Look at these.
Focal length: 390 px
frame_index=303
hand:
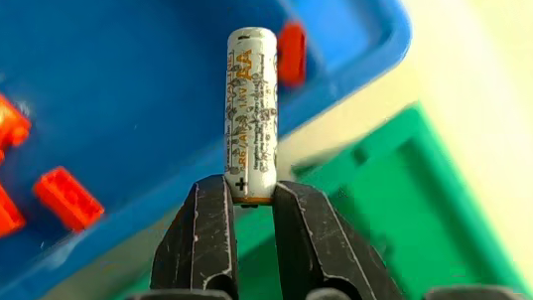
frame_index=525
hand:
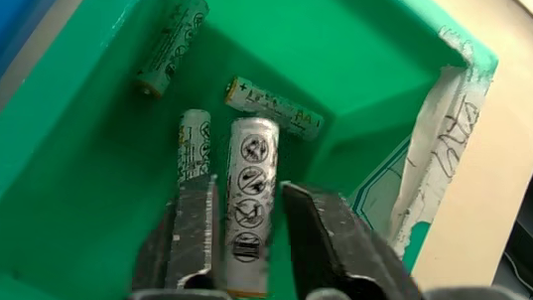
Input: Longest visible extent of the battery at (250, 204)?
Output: ~2.2 in.
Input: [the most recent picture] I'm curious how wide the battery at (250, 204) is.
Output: ~0.6 in.
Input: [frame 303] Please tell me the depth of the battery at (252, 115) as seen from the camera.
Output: ~4.3 in.
